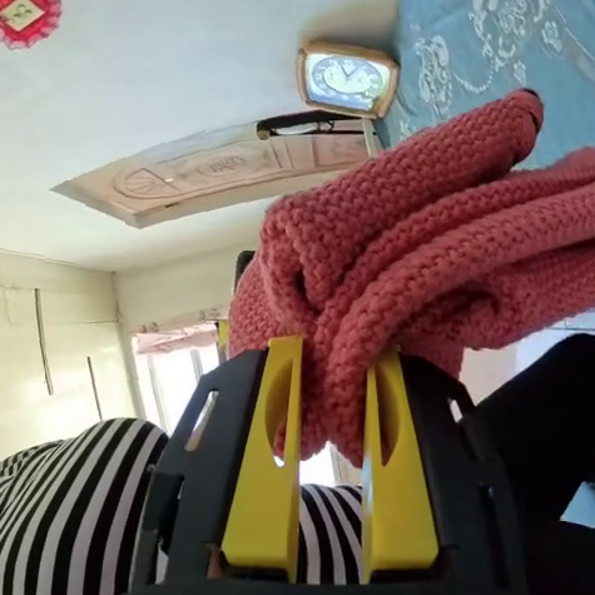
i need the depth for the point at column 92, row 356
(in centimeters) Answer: 322.8 cm.
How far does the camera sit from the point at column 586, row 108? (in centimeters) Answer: 33.7 cm.
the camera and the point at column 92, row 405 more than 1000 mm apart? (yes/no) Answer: Yes.
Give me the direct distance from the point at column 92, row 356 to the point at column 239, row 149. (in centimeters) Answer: 259.1 cm.
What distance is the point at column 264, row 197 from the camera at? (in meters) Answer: 2.564 m.
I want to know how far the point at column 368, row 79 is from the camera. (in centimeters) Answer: 117.9 cm.
